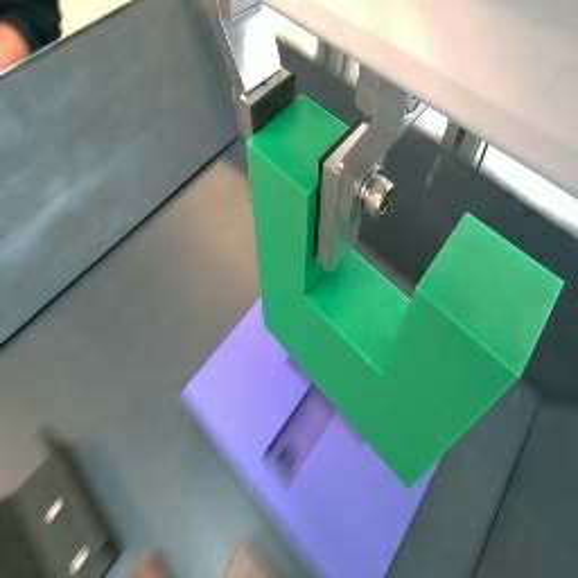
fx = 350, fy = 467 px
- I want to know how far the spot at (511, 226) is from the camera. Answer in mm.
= 352
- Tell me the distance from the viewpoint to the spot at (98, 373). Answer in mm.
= 439
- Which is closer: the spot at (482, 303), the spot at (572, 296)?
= spot at (482, 303)
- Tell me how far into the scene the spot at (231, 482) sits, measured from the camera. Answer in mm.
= 385
